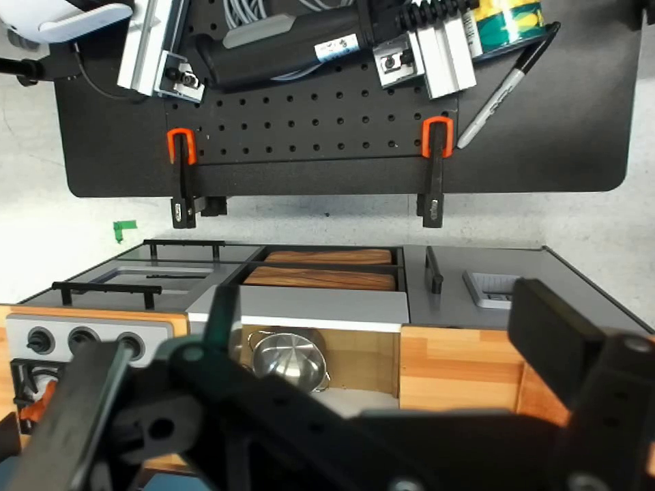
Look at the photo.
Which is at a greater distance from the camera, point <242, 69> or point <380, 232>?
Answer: Point <380, 232>
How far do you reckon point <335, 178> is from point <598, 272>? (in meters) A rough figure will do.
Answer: About 0.98 metres
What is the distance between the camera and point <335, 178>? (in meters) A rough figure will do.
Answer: About 0.54 metres
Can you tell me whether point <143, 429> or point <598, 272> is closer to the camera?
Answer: Point <143, 429>
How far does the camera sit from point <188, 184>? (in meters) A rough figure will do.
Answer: About 0.57 metres
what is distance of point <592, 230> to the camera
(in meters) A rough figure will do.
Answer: About 1.24 metres
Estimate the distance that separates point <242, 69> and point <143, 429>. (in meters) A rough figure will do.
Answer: About 0.46 metres
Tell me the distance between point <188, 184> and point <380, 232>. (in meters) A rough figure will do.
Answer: About 0.78 metres
